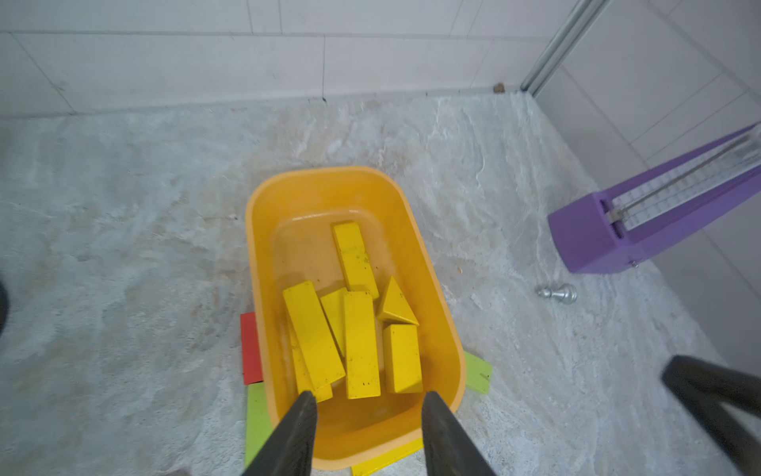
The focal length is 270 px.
Question: Moving forward 40 cm along where it's aimed, does the hand stay short of the orange tub at (302, 200)? Reply YES or NO.
Answer: NO

Question: Where does the orange tub at (302, 200) sit, left or right, with respect to the gripper?
Answer: left

